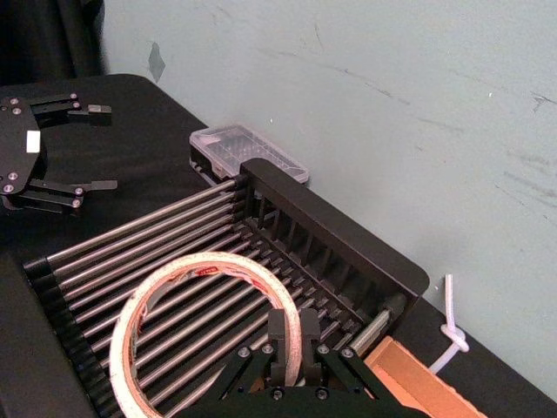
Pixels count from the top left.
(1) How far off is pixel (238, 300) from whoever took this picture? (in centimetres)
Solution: 32.4 centimetres.
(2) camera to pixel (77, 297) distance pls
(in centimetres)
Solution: 29.4 centimetres.
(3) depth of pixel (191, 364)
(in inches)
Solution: 10.9 inches.
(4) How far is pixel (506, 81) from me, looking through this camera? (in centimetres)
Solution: 25.4 centimetres.
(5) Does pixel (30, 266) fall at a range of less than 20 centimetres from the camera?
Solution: No.
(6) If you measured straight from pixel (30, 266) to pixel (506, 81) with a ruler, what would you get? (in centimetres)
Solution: 37.4 centimetres.
